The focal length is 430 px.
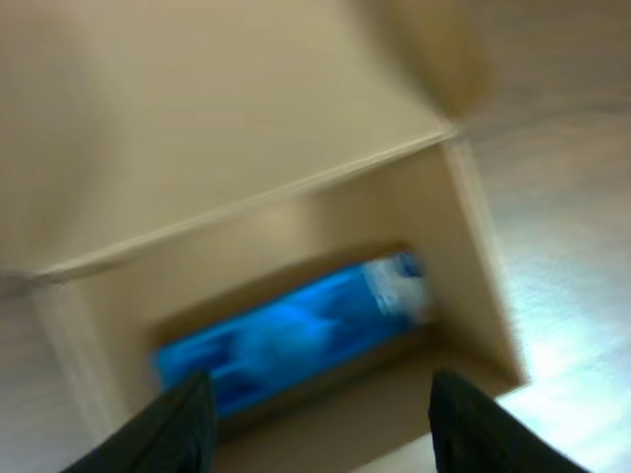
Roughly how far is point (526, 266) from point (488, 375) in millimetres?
129

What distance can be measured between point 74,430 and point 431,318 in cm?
24.0

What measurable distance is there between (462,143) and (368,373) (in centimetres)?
17.8

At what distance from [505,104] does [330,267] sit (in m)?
0.181

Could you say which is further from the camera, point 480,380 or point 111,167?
point 480,380

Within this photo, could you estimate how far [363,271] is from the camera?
0.279 meters

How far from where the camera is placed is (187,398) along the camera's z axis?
77mm

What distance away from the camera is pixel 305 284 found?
0.954ft

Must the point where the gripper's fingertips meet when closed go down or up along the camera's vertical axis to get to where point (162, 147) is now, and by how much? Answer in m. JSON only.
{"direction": "up", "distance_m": 0.071}

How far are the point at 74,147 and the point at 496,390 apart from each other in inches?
8.90

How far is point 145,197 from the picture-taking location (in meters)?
0.178

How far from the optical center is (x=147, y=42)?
18.7 centimetres

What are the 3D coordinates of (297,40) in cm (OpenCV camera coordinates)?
(-0.8, -9.1, 19.8)

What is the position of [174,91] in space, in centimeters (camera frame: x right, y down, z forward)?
(-6.1, -6.3, 18.5)

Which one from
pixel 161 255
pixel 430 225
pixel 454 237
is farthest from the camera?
pixel 161 255

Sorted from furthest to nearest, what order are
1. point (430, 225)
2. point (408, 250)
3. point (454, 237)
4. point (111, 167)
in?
point (408, 250) > point (430, 225) > point (454, 237) > point (111, 167)

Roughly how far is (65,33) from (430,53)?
0.230 meters

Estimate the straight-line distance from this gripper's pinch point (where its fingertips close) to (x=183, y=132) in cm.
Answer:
13.1

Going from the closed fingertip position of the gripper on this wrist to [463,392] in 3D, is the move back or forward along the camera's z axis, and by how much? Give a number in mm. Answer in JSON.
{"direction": "back", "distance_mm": 17}

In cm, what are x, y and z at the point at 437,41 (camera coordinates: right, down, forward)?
(8.8, -14.2, 30.6)

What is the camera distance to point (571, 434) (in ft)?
1.100

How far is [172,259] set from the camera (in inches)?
10.82

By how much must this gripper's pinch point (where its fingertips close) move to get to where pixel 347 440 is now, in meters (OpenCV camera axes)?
(0.015, 0.072, 0.126)

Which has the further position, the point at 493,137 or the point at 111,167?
the point at 493,137

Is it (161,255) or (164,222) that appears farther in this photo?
(161,255)

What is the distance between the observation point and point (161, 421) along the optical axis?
0.069 meters

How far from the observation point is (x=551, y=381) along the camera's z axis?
331 mm
